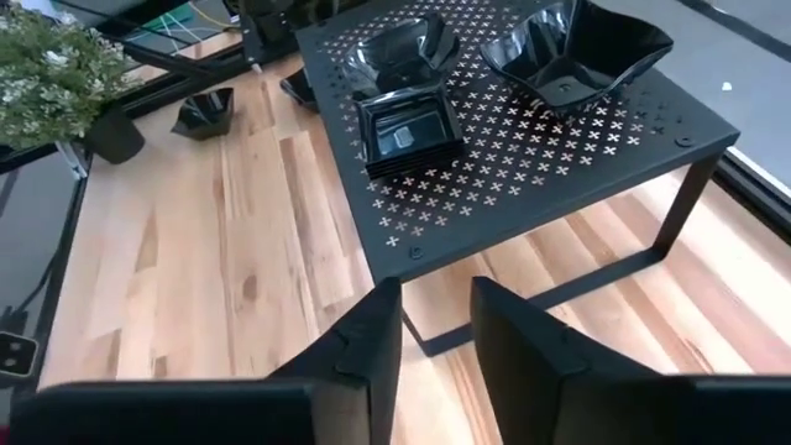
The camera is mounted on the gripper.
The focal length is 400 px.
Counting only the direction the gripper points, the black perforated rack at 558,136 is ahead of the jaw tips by 17 cm.
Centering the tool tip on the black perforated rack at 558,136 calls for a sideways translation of 9 cm to the right.
